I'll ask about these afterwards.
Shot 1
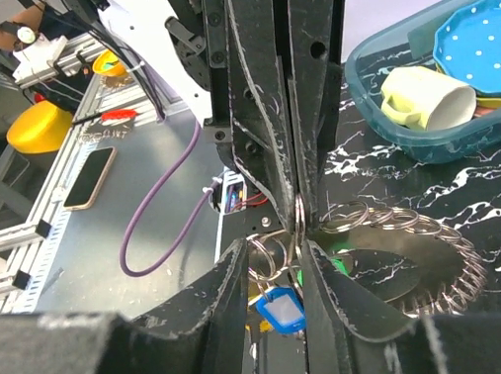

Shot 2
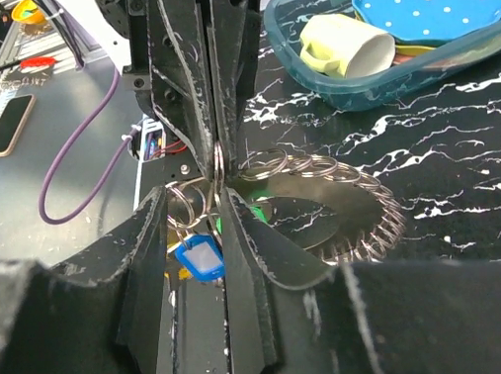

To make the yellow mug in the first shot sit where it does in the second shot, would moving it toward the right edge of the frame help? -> No
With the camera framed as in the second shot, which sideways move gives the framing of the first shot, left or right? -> Left
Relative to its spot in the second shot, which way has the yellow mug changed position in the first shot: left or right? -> Right
